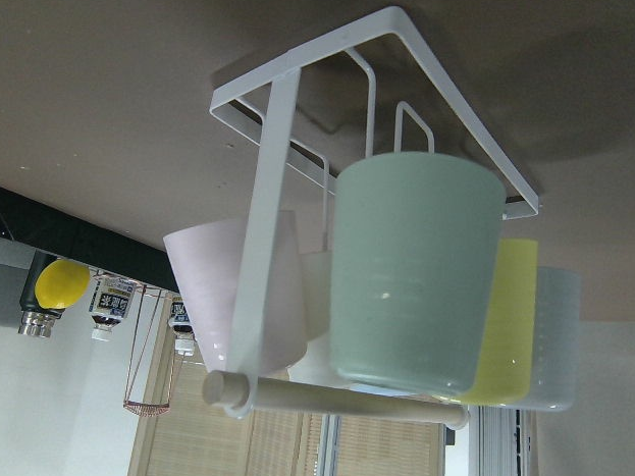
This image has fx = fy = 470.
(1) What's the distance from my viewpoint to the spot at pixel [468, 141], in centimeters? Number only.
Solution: 31.1
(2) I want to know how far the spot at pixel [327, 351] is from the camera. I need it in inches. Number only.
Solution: 11.3
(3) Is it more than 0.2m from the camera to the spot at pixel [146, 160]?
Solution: Yes.
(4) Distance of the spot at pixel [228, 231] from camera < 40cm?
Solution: Yes.
